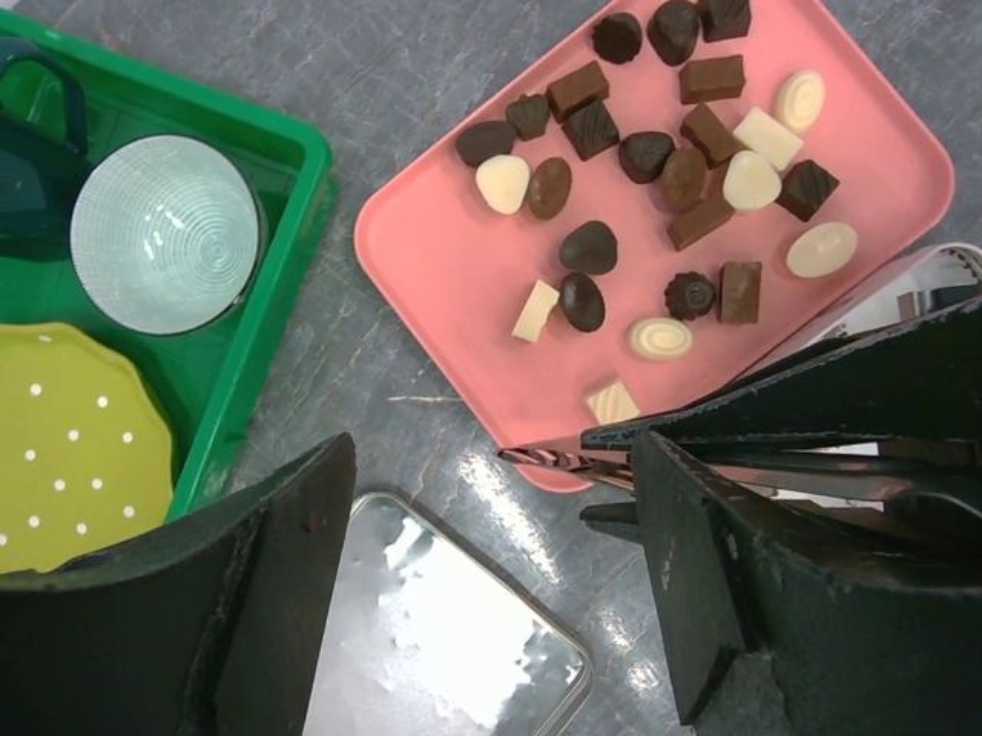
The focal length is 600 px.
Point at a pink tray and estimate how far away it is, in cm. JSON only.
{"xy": [462, 261], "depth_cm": 37.3}
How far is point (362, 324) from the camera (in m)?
0.382
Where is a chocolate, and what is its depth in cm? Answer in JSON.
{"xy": [660, 154], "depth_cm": 34.8}
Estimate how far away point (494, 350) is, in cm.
37.1
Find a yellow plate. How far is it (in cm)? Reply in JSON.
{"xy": [62, 445], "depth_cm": 38.8}
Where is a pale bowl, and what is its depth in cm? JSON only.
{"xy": [163, 230], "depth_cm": 35.7}
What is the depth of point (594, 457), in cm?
17.1
